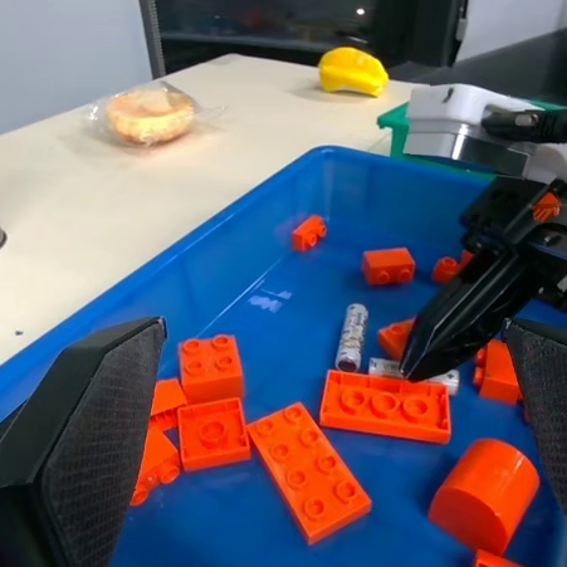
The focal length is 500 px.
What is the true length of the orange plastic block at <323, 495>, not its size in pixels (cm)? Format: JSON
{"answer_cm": 5.9}
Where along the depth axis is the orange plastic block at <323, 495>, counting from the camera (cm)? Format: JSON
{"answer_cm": 20.3}
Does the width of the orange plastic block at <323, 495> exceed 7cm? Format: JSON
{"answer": false}
